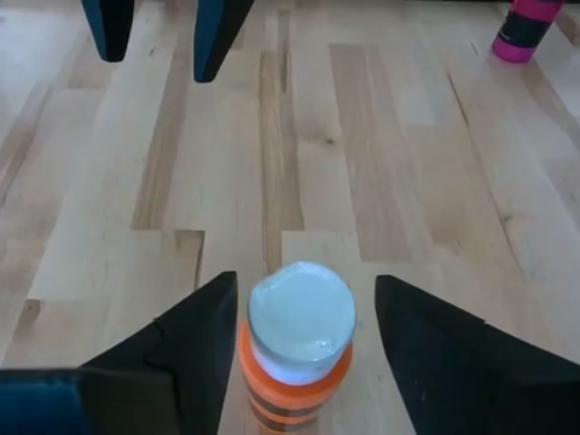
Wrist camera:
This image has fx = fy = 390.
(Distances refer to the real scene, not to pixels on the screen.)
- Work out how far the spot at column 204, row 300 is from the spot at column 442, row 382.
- 5 cm
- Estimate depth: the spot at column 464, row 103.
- 31 cm
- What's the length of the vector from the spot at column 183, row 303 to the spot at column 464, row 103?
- 29 cm
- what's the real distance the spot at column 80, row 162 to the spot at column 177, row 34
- 16 cm
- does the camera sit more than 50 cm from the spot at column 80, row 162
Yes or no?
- no
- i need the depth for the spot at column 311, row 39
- 35 cm
